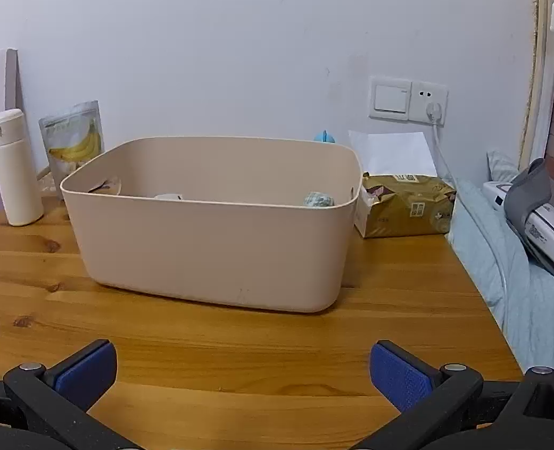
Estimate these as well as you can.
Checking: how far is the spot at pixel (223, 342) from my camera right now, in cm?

roughly 33.7 centimetres

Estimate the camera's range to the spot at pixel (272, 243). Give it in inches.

roughly 12.7 inches

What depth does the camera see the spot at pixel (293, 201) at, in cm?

roughly 51.0 centimetres

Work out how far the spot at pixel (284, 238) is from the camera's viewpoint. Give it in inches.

roughly 12.5 inches

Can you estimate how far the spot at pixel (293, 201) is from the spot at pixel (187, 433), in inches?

roughly 12.8 inches

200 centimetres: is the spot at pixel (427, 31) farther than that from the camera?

no

